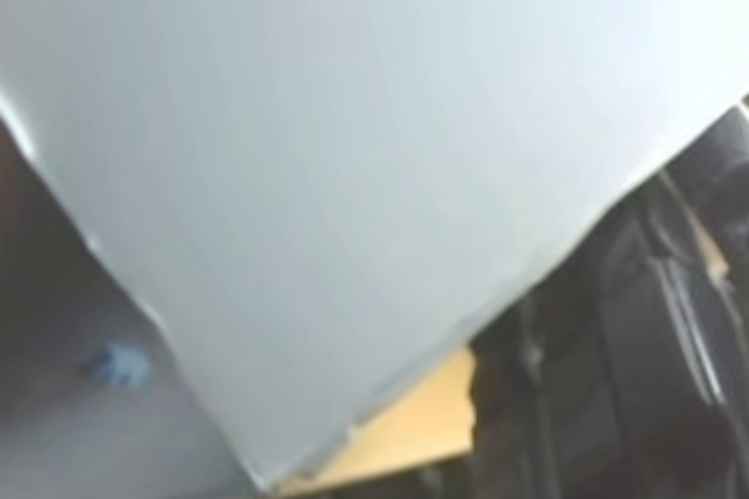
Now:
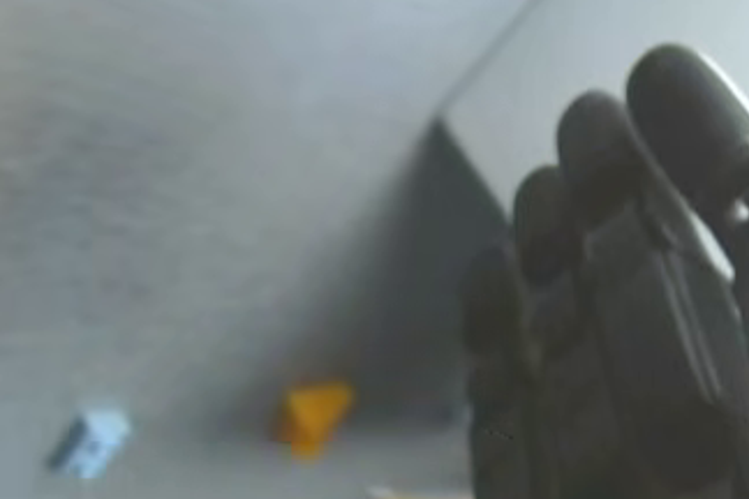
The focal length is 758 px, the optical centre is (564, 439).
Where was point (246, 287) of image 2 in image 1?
out of view
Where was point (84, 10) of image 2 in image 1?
out of view
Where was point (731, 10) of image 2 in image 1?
out of view
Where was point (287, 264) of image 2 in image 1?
out of view
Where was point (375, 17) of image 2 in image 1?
out of view
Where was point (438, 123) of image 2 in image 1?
out of view
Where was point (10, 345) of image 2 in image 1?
out of view
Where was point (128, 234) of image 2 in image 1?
out of view
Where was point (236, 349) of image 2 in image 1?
out of view
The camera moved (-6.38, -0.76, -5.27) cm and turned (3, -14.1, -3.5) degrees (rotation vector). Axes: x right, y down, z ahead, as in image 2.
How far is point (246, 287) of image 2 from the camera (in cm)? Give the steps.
In image 1: out of view, so can't triangulate
Depth: about 28.0 cm
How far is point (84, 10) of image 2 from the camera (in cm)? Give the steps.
In image 1: out of view, so can't triangulate
Depth: about 16.8 cm
